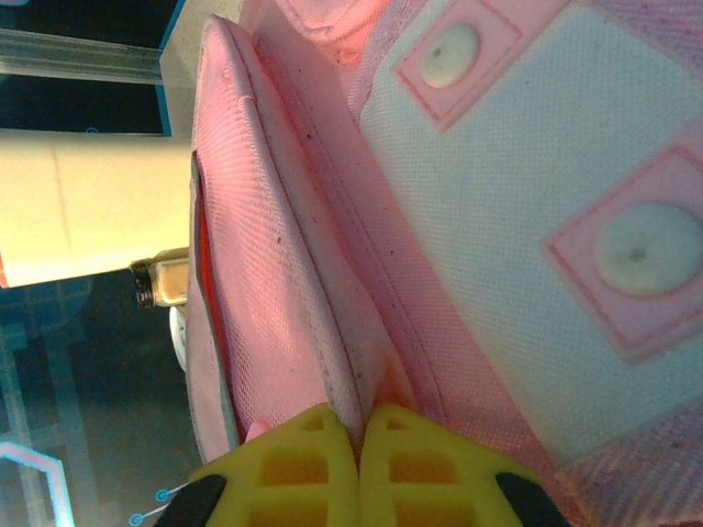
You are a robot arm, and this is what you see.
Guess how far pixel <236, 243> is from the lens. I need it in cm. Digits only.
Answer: 12.3
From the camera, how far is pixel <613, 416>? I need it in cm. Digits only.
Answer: 7.7
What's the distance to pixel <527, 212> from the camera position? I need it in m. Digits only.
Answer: 0.085
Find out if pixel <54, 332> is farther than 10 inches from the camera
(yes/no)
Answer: yes
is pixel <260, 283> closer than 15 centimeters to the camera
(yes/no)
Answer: yes
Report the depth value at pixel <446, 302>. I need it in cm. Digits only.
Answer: 10.1
